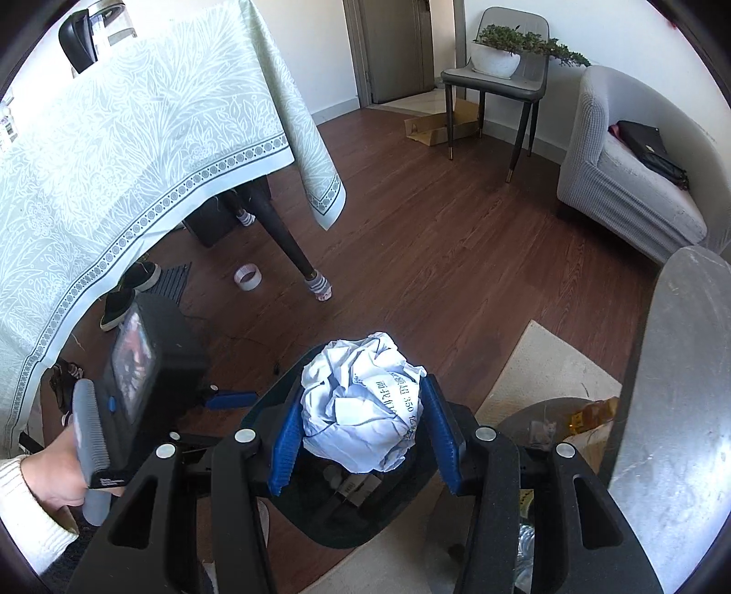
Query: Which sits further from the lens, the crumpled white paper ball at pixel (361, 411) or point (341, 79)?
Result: Point (341, 79) is further.
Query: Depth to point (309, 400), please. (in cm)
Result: Depth: 10.1 cm.
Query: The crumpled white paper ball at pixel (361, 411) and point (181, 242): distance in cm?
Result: Looks like 130.9 cm.
